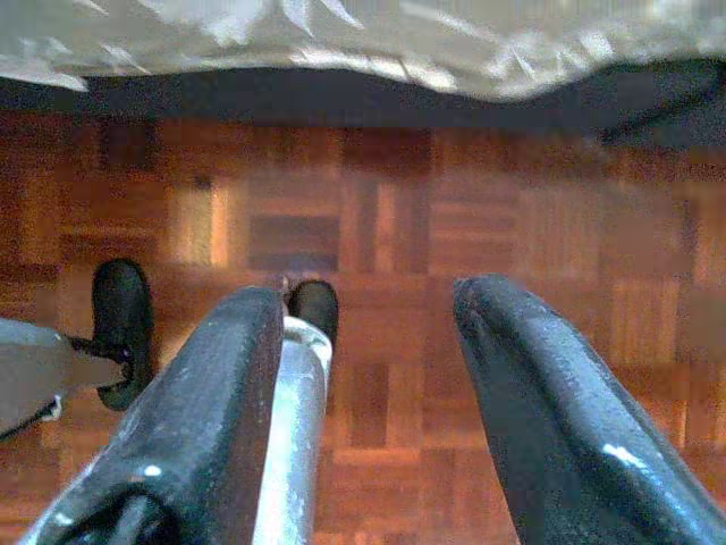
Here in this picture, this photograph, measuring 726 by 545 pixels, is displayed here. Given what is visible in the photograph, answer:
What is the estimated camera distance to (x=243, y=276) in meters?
0.657

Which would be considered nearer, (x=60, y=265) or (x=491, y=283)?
(x=491, y=283)

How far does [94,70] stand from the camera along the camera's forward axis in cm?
39.9

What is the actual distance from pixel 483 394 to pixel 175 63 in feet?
1.320

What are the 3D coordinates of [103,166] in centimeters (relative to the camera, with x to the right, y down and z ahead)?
(-36.0, -14.5, 63.5)

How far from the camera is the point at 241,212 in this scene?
0.648 metres

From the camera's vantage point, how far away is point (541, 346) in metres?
0.067

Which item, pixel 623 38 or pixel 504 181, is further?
pixel 504 181

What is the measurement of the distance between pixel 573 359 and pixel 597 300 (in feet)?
2.302

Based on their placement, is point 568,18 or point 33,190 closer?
point 568,18

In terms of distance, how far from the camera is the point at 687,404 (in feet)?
2.300

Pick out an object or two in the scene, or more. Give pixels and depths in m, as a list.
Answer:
- wooden parquet floor (374, 227): 0.660 m

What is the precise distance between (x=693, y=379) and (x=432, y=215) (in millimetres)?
488

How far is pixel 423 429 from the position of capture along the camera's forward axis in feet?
2.238

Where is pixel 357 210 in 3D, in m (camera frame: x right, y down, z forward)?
(-0.002, -0.085, 0.657)

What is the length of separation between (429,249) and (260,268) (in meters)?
0.248

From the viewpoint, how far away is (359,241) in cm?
66.1

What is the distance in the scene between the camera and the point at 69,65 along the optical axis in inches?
15.10
